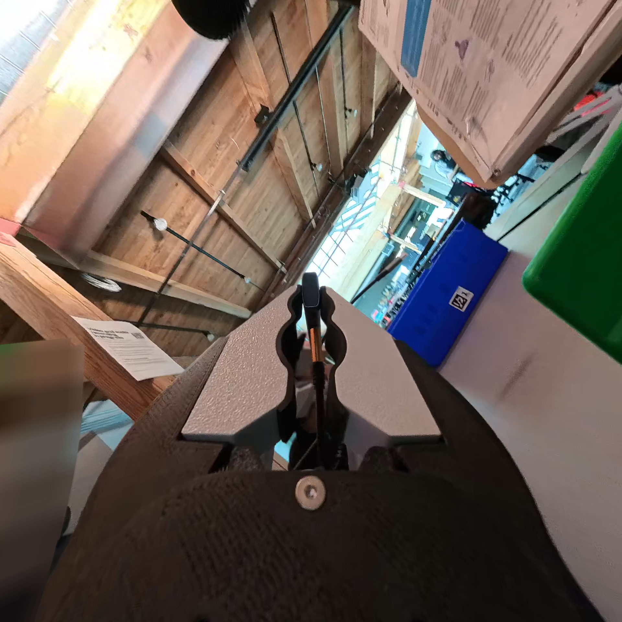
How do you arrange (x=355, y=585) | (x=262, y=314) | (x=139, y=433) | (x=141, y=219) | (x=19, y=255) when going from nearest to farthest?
1. (x=355, y=585)
2. (x=139, y=433)
3. (x=262, y=314)
4. (x=19, y=255)
5. (x=141, y=219)

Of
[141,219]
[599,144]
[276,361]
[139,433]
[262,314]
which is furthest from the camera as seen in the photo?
[141,219]

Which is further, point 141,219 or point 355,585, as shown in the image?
point 141,219

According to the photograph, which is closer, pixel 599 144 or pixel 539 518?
pixel 539 518

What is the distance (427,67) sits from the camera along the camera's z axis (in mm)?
415

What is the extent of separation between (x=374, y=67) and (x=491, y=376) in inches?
241.22

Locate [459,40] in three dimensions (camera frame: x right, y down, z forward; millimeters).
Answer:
(198, -361, 348)

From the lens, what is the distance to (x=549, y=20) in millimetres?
254

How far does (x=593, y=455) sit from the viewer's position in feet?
0.467

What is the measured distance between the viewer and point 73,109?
1481 millimetres

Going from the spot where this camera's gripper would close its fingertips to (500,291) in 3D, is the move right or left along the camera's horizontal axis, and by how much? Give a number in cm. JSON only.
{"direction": "right", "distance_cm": 29.9}

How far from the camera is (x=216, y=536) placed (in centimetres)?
4.4

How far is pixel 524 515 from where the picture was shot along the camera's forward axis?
50mm

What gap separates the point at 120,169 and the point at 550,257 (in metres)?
1.983

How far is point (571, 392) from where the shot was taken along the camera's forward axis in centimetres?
17.9

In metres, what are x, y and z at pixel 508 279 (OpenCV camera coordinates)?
(0.312, -0.050, 0.412)

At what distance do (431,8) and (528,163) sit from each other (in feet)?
19.684

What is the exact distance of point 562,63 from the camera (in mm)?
256

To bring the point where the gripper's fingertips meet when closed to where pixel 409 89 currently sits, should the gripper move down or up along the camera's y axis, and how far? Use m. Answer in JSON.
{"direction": "up", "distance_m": 0.392}

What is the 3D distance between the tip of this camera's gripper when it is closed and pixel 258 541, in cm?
12.1

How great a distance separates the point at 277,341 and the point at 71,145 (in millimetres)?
2260

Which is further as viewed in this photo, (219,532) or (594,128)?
(594,128)

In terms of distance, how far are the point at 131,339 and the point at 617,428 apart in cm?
144.6

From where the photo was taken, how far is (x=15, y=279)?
1.205 meters

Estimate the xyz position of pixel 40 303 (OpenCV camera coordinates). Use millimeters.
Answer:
(-1198, -32, 1156)

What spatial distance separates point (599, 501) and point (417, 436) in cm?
14.5

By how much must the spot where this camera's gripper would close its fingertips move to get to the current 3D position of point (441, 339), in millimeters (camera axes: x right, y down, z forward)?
(240, 66, 327)
